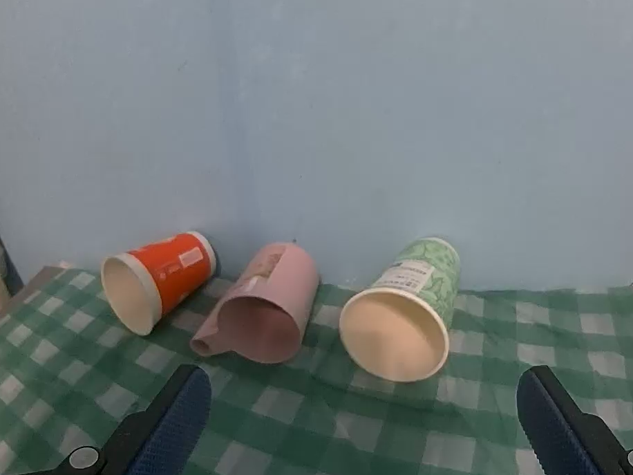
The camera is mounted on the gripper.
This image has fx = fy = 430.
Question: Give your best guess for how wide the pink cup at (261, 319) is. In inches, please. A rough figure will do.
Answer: around 3 in

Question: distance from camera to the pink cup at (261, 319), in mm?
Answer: around 376 mm

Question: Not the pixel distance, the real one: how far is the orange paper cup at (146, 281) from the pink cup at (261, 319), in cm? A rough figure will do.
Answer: around 12 cm

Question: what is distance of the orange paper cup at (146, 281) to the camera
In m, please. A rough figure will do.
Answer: around 0.36 m

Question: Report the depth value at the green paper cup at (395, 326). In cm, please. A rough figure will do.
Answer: around 38 cm

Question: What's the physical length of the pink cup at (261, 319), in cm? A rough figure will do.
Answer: around 11 cm

